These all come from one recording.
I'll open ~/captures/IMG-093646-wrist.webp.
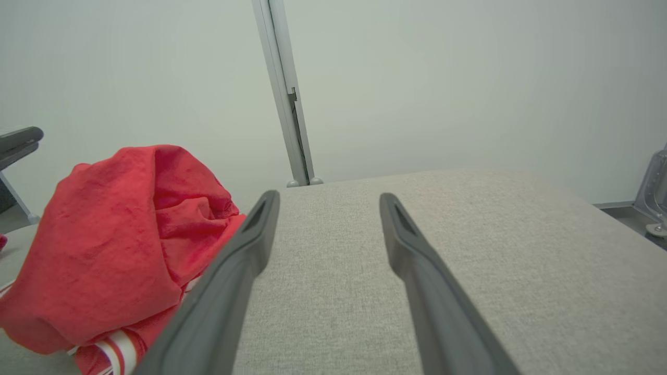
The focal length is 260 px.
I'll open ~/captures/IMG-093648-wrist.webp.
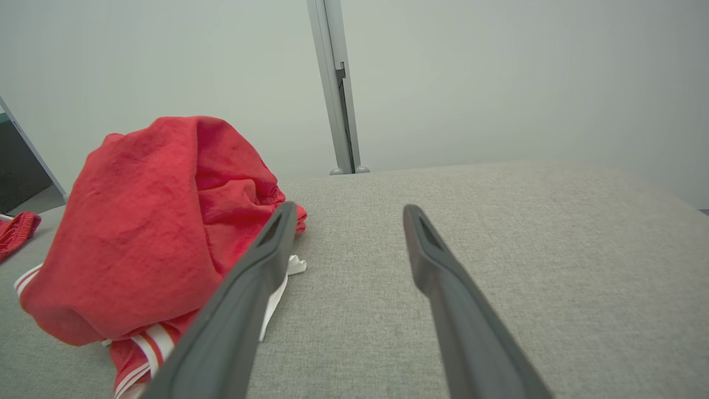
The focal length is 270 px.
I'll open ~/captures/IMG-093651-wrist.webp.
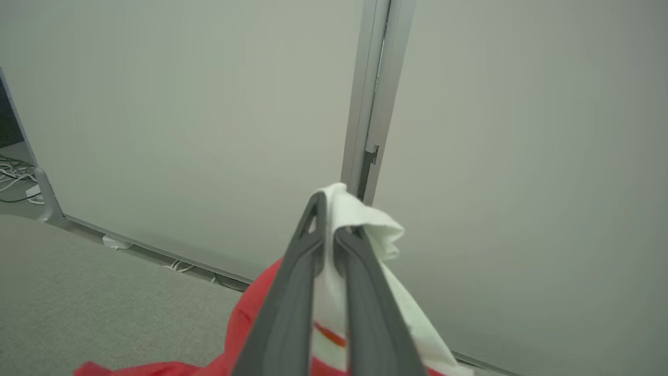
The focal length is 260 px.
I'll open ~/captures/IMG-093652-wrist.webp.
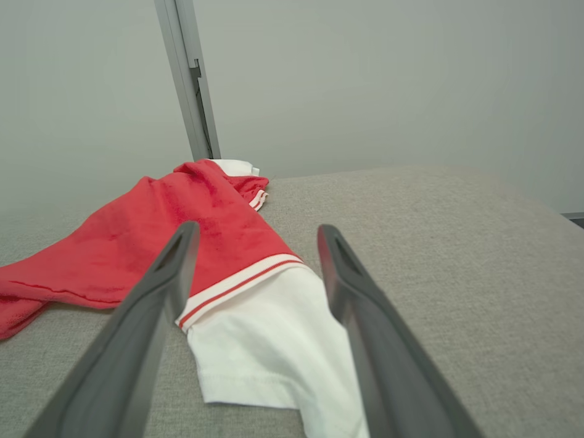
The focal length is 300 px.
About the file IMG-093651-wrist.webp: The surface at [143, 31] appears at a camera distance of 45.1cm.
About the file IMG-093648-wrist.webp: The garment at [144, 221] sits 15.9cm from the camera.
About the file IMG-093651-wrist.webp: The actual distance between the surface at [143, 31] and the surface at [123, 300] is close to 45.5cm.
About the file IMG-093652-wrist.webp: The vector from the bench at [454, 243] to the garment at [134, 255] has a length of 27.5cm.
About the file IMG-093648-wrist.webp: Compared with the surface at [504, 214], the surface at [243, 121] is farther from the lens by 40.9cm.
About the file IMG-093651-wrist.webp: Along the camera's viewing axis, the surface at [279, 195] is 51.2cm out.
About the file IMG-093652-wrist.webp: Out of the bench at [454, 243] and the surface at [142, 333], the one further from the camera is the bench at [454, 243].
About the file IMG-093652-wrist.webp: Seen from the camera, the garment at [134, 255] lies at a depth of 24.2cm.
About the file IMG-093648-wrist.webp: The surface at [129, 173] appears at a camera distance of 16.6cm.
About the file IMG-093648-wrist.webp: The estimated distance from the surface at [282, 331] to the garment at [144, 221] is 11.6cm.
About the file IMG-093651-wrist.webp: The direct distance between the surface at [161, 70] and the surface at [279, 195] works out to 32.2cm.
